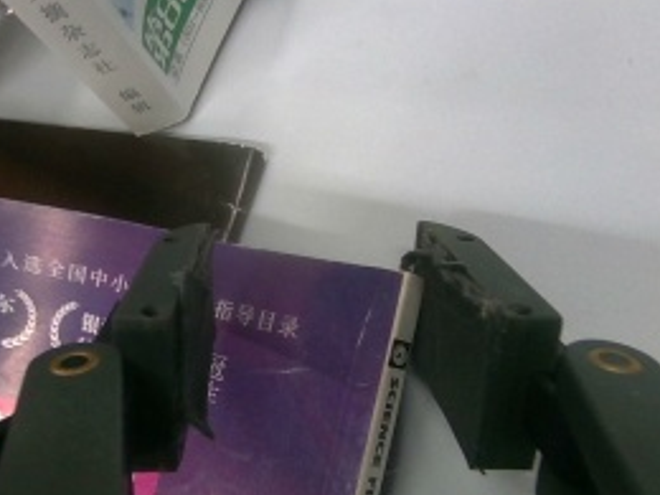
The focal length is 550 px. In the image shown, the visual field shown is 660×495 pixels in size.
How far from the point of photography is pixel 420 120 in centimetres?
12.6

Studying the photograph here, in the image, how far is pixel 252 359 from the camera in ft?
0.31

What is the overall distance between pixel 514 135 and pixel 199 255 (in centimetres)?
6.9

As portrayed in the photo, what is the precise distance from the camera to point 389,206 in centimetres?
12.2

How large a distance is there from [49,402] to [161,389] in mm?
15

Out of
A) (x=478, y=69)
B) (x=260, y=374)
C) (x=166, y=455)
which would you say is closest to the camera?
(x=166, y=455)

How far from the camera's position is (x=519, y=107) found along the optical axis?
0.12 m

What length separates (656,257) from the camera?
0.10 meters

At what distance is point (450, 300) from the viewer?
0.08 meters

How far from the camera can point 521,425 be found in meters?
0.07

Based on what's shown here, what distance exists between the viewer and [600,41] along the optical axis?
0.12m

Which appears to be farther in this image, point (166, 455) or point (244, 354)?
point (244, 354)

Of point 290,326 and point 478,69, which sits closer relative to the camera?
point 290,326

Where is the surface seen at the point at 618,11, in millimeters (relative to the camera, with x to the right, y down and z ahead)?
(57, -47, 116)

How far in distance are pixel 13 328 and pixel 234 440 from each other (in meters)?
0.05

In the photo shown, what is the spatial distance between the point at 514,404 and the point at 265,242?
73 millimetres

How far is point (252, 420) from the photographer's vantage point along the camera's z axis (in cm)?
9.6

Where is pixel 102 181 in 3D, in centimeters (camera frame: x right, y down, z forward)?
(-6.7, -1.9, 15.6)

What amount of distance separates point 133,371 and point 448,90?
0.301 feet

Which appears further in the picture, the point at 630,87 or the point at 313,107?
the point at 313,107

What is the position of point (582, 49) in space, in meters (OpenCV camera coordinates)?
(0.050, -0.040, 0.116)

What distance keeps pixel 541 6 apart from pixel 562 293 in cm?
6.3

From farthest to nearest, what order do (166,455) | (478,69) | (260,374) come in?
1. (478,69)
2. (260,374)
3. (166,455)
